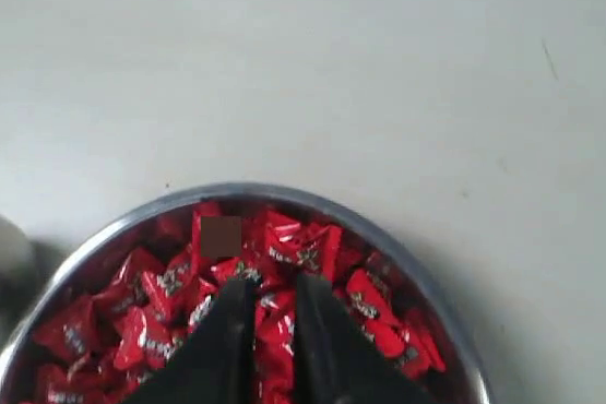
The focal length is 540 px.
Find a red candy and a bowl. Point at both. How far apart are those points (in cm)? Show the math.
Red candy: at (69, 334), depth ~ 27.2 cm
Bowl: at (88, 269), depth ~ 27.9 cm
Difference across the image ~ 3.2 cm
Depth difference = 27.9 - 27.2 = 0.7 cm
Straight-line distance = sqrt(difference across the image**2 + depth difference**2) = sqrt(3.2**2 + 0.7**2) = 3.3 cm
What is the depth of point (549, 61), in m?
0.311
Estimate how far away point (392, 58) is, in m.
0.330
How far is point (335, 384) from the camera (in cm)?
7.5
